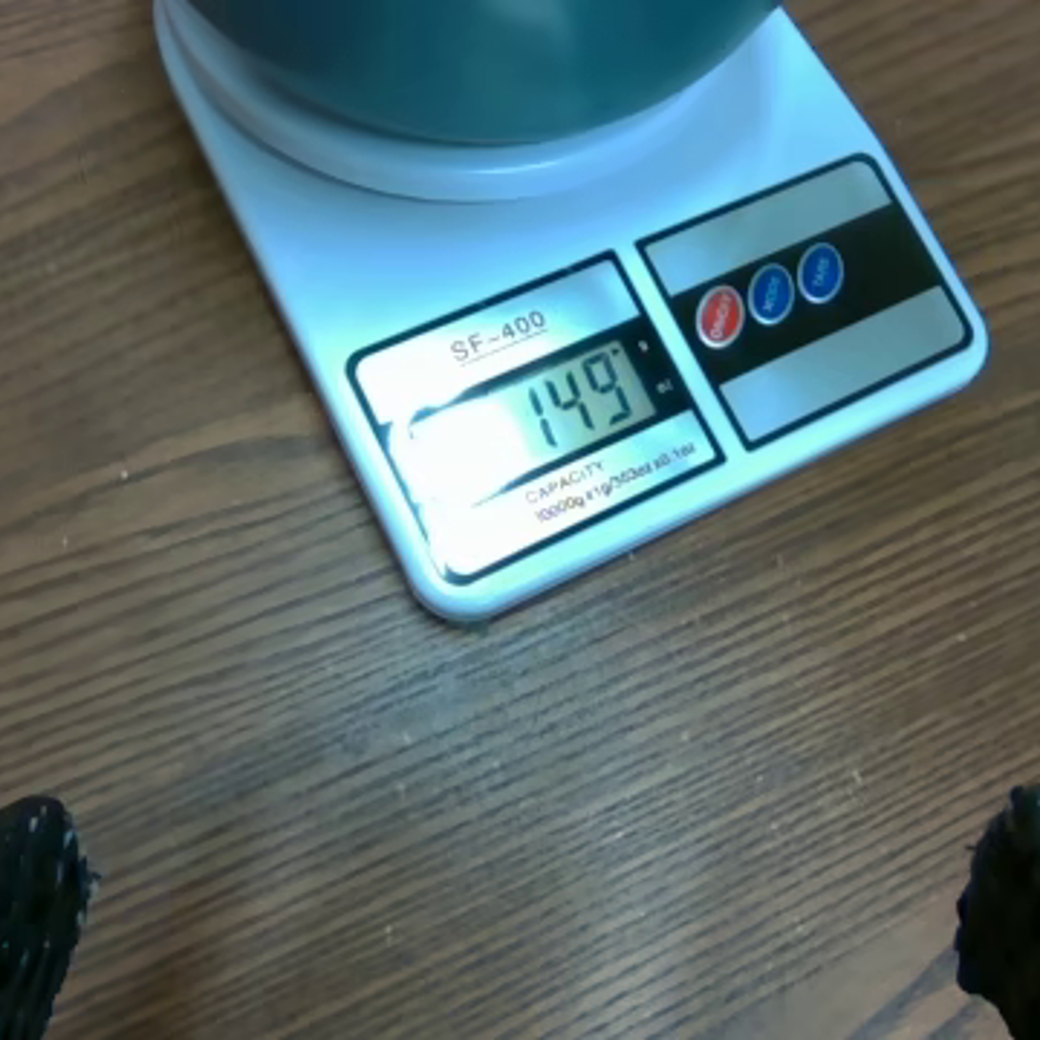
camera depth of the display (inches): 8.1
true length of the display (inches): 2.2
the display width (inches): 0.8
the scale distance from viewpoint (inches): 8.4
